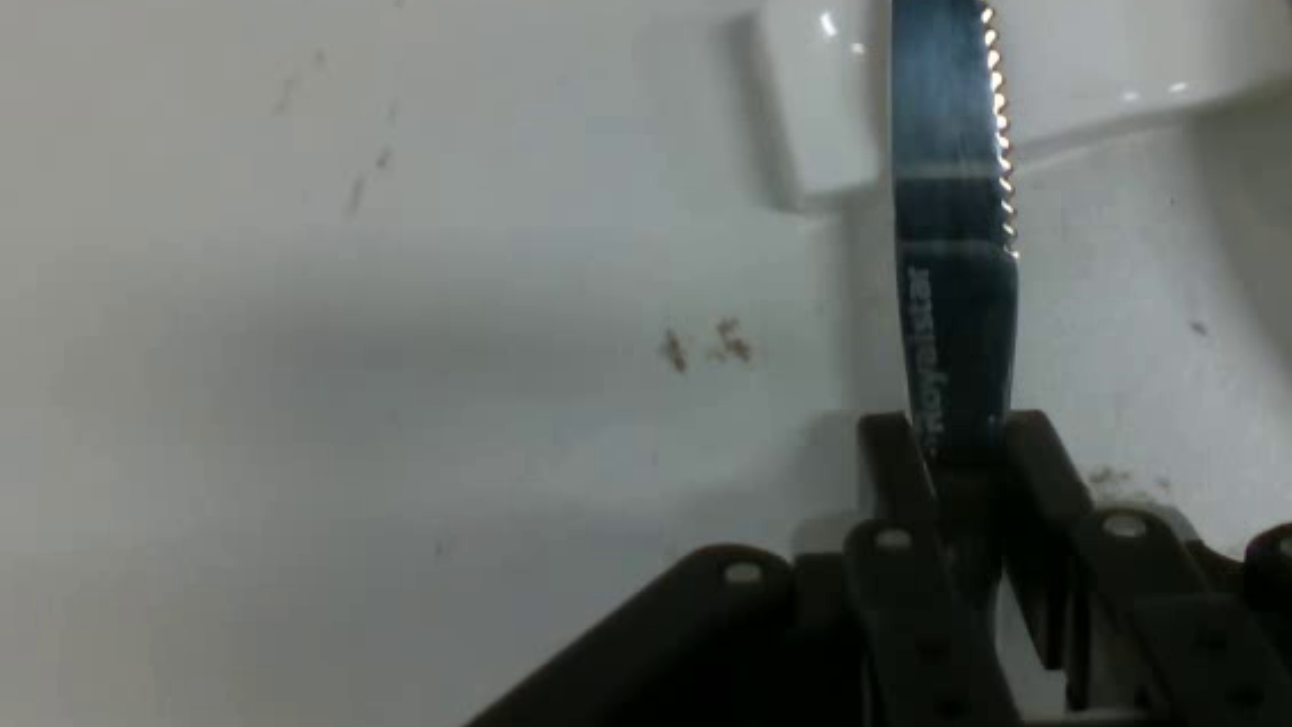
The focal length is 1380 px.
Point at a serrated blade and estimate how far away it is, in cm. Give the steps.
Position in the image: (943, 131)
Opposite edges: (889, 124), (1006, 117)
Apparent size = sqrt((1006 - 889)^2 + (124 - 117)^2) = 117 px
Real size ≈ 1.5 cm
Distance = focal length * real size / apparent size = 1380 * 1.5 / 117 = 17.7 cm
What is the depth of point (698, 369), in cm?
21.6
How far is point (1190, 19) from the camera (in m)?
0.193
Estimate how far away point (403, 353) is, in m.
0.220
